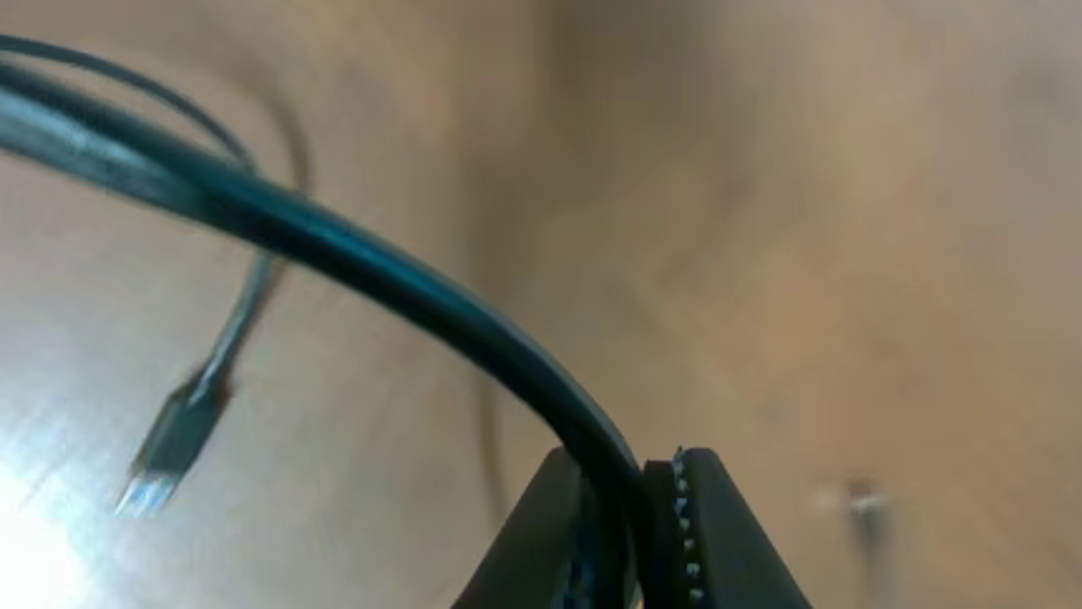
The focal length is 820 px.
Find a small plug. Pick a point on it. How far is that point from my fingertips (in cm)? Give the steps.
Where the fingertips would meet: pixel (627, 496), depth: about 9.5 cm
Small plug: pixel (195, 406), depth: about 26.5 cm
Forward = object depth - fingertip depth = 26.5 - 9.5 = 17.0 cm
Right of the fingertips: about -14.3 cm
Down from the fingertips: about 3.1 cm
Total distance = sqrt(forward^2 + right^2 + down^2) = sqrt(17.0^2 + (-14.3)^2 + 3.1^2) = 22.4 cm
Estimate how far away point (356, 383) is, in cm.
28.6
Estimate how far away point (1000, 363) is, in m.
0.405
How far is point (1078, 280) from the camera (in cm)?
43.3
